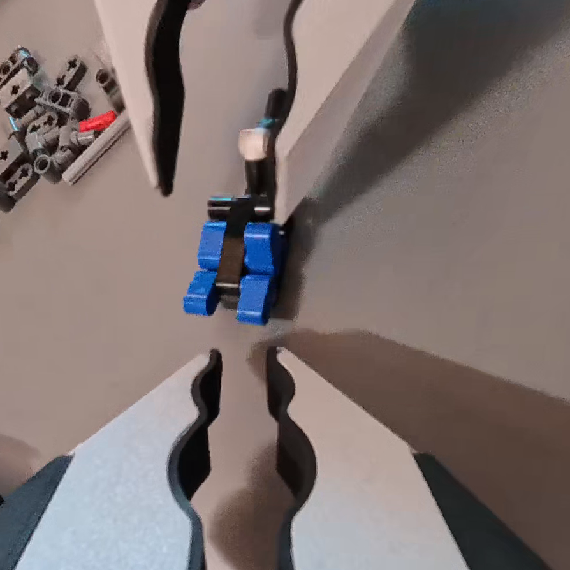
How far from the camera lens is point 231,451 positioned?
15.5 centimetres

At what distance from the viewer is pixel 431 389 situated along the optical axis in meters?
0.146

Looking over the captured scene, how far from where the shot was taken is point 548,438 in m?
0.133

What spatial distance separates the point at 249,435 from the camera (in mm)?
155

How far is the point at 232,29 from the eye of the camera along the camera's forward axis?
0.209 meters

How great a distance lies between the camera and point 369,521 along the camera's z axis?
0.075 m

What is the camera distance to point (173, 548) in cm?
6.7

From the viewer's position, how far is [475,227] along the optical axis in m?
0.158

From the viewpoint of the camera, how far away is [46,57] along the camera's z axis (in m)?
0.235
